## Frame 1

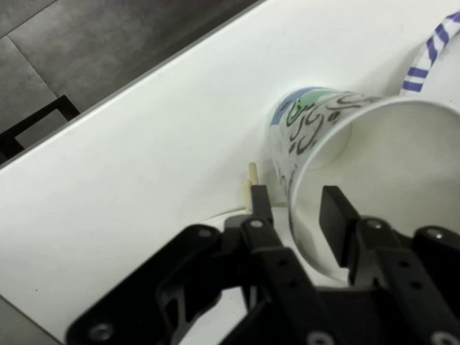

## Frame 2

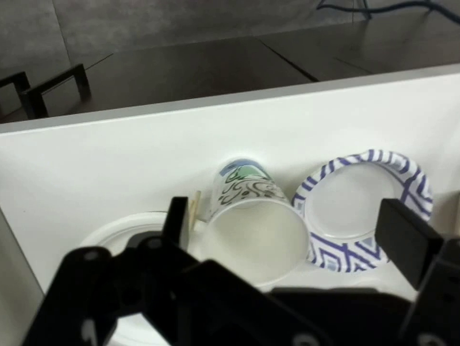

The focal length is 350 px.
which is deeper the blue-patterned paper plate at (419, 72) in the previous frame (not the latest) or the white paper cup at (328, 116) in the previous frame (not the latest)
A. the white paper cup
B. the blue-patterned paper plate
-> B
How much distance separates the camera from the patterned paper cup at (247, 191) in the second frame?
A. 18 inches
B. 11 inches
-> B
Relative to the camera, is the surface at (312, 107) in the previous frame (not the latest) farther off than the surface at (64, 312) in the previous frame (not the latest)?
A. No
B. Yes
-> A
